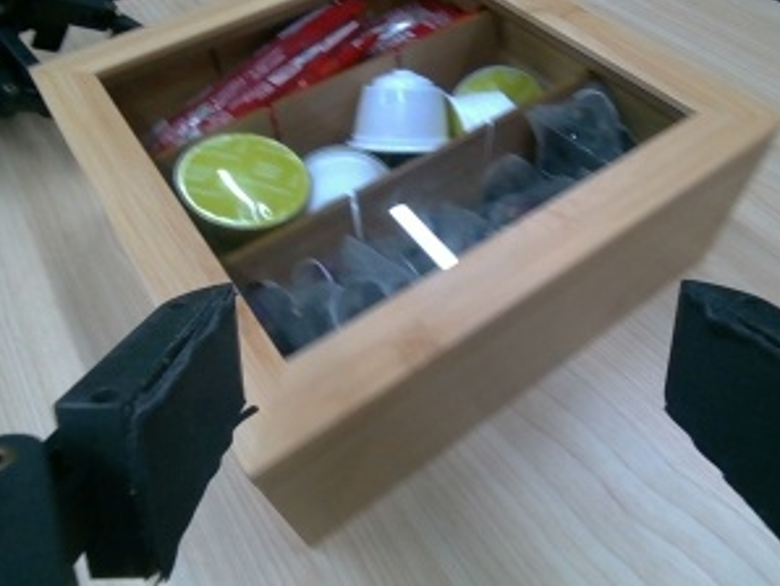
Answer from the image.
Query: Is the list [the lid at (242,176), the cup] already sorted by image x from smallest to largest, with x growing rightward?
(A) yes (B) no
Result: A
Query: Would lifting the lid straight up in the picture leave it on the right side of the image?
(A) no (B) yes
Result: A
